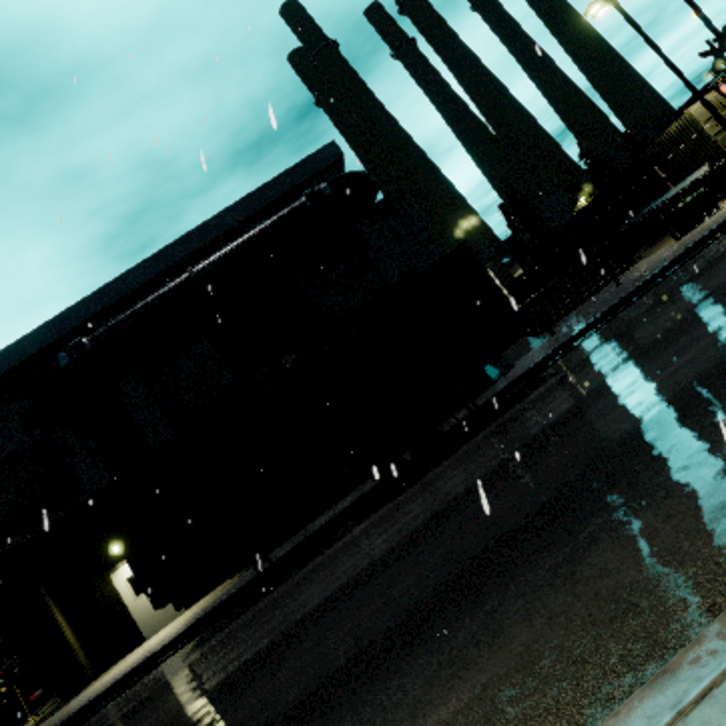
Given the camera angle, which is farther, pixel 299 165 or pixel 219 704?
pixel 299 165

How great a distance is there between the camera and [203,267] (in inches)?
868

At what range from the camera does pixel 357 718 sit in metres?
6.07

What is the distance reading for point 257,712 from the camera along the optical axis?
27.0 ft

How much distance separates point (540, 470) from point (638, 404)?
160 cm

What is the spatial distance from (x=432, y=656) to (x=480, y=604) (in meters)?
0.65

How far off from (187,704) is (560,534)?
755cm

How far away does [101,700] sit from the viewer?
703 inches

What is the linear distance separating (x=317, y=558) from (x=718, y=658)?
43.8 ft

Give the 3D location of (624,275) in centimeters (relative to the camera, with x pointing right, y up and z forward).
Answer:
(1127, 393, 2725)

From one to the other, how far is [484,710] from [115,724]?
39.3 ft

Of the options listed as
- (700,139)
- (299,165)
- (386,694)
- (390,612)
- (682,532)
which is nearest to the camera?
(682,532)

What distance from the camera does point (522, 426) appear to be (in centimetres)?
1317

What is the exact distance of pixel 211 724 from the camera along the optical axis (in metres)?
9.16

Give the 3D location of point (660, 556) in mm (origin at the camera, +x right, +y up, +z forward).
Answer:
(2126, -1319, 4859)

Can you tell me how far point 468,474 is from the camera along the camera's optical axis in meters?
12.5

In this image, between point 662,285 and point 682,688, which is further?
point 662,285

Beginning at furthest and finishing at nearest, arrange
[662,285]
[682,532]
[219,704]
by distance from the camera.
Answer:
[662,285] > [219,704] > [682,532]

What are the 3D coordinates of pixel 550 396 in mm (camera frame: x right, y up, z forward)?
(4052, -582, 14119)

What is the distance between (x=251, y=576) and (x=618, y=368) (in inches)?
470

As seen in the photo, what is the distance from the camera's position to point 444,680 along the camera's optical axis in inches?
218

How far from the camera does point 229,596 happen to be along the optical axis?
1814 cm

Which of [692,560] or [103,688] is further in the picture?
[103,688]
